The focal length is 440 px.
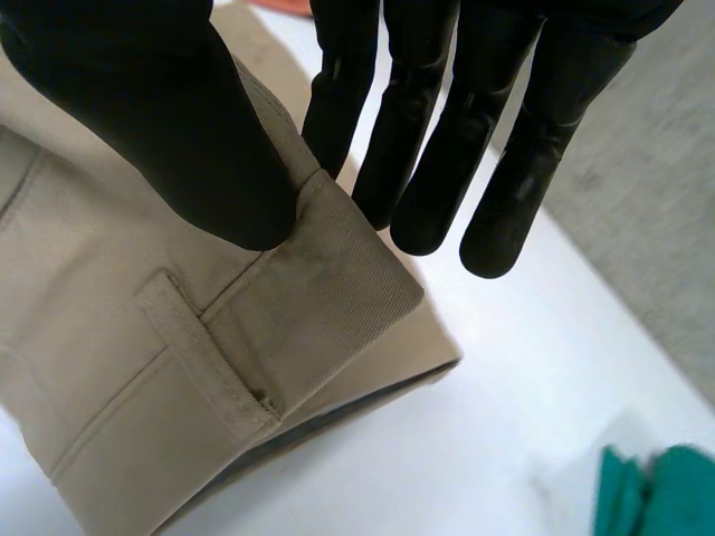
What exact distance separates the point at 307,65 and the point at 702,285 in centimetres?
55.4

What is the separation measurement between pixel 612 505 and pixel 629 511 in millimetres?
11

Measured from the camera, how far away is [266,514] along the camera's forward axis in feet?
0.709

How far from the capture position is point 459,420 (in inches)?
12.73

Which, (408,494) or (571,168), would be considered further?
(571,168)

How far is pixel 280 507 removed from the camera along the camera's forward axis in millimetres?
221

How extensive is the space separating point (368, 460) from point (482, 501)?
92 mm

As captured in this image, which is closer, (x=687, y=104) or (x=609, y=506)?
(x=609, y=506)

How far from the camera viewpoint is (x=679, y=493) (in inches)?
13.53

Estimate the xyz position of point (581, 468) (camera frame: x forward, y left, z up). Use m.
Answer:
(0.368, -0.192, -0.172)

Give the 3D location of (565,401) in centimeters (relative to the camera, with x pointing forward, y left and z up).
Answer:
(41.5, -20.1, -13.0)

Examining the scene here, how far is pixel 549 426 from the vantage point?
1.242 feet

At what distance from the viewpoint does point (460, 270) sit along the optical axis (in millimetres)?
445

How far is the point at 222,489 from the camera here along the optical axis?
0.208 metres

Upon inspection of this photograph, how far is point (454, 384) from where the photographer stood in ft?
1.124

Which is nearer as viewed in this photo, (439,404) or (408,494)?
(408,494)

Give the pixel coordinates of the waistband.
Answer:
(325, 280)

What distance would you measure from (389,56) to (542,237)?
380 mm
